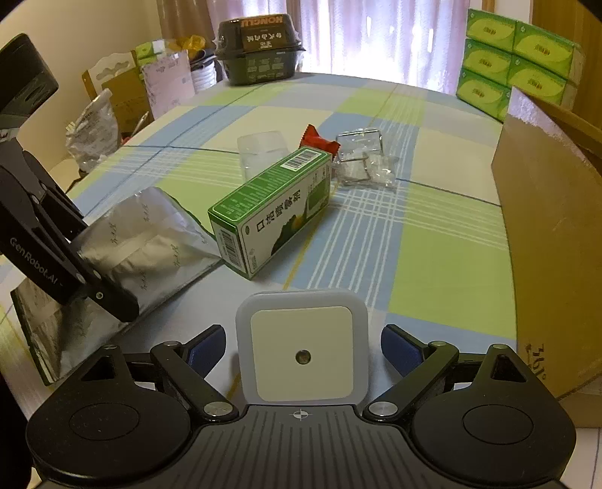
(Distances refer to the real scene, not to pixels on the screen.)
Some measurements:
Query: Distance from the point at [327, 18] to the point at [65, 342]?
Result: ~1621 mm
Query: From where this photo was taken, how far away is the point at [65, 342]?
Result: ~139 mm
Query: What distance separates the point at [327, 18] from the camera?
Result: ~1053 mm
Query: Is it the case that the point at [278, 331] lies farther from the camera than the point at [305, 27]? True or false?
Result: false
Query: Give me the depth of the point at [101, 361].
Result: ~67 mm
